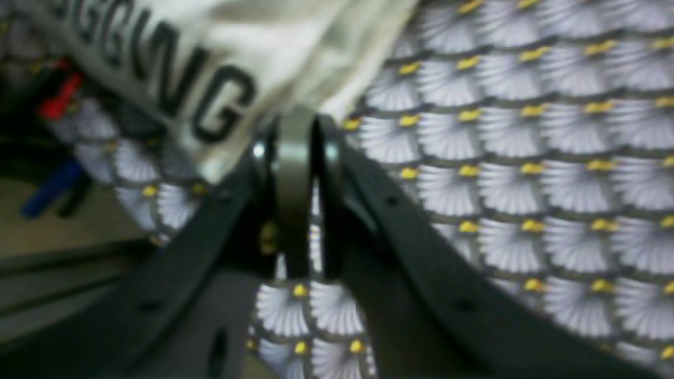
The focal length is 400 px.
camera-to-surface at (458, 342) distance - 5.4 centimetres.
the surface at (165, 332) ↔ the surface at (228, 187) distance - 4.0 centimetres.
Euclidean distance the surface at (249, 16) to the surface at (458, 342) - 18.1 centimetres.
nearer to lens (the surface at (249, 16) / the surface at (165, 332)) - The surface at (165, 332).
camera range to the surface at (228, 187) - 8.8 centimetres.
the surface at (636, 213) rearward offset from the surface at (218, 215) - 10.0 centimetres.
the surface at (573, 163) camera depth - 18.2 centimetres.
